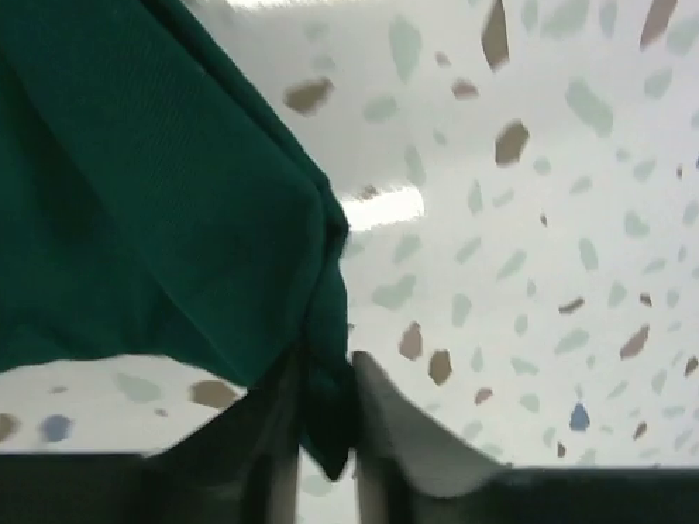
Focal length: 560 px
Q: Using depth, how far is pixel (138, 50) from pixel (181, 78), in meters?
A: 0.015 meters.
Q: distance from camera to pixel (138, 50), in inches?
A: 6.8 inches.
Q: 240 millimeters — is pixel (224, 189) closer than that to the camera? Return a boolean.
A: True
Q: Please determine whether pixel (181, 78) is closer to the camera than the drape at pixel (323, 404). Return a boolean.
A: False
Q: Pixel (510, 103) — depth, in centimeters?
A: 23.8 centimeters.
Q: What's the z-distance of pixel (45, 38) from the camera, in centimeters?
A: 17.0 centimeters.
